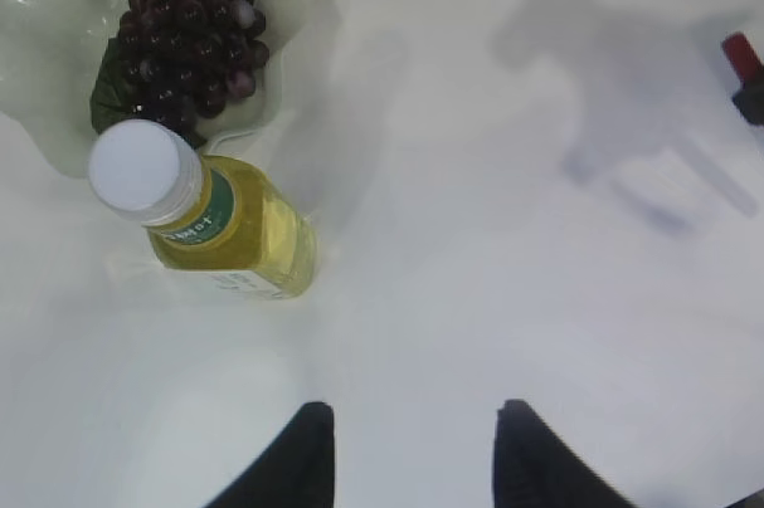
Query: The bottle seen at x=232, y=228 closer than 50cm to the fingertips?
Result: yes
